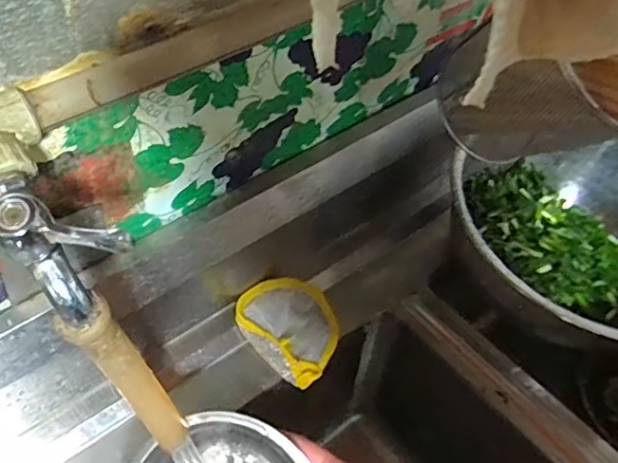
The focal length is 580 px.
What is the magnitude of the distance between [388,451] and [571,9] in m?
0.589

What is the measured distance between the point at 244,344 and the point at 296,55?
0.273 m

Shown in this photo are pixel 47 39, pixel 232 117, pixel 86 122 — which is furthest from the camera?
pixel 232 117

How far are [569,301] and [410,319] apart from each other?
151 mm

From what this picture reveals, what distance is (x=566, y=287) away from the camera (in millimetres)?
598

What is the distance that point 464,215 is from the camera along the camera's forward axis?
0.537 m

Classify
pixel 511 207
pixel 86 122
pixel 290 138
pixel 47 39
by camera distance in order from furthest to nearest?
pixel 511 207, pixel 290 138, pixel 86 122, pixel 47 39

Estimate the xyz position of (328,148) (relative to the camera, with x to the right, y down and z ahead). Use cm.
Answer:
(1.9, -8.4, 59.2)

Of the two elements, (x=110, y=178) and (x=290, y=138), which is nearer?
(x=110, y=178)

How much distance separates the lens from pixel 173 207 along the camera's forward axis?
19.30 inches

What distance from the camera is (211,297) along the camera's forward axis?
1.837 feet

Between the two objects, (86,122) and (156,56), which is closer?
(156,56)

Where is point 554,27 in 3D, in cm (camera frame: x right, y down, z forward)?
(10.4, -8.7, 26.0)

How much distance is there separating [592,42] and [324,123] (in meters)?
0.330

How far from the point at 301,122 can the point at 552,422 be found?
344 millimetres

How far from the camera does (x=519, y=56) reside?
276 millimetres

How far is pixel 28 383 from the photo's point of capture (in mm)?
456

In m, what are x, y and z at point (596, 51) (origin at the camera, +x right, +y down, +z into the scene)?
(0.116, -0.073, 0.251)

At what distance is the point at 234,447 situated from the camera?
0.467m

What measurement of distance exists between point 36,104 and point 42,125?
12 mm

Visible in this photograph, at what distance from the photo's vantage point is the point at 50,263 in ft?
0.901

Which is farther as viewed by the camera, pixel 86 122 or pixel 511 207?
pixel 511 207

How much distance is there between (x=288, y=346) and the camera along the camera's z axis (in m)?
0.547
